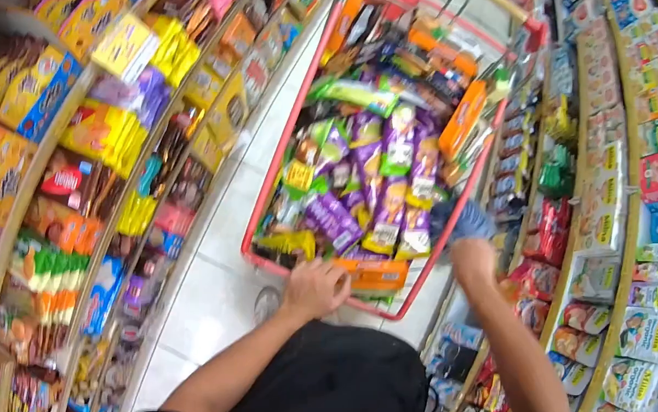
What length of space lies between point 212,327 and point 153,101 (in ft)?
3.112

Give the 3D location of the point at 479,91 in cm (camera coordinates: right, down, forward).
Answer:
(27.5, -20.8, 54.6)

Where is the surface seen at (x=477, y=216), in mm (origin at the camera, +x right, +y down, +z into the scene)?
(283, 16, 602)

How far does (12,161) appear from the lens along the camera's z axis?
25.0 centimetres

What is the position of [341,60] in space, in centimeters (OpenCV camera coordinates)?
(2.9, -29.0, 63.2)

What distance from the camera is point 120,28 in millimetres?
332

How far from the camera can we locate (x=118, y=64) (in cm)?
34.3

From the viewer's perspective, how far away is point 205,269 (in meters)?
1.189

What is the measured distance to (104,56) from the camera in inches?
12.88

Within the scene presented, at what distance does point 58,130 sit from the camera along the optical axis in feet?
1.016

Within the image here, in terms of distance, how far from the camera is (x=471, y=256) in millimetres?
469

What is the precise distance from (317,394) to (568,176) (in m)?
1.172

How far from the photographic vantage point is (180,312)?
1.134 meters

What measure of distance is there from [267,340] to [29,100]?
1.493 ft

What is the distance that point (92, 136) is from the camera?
416mm
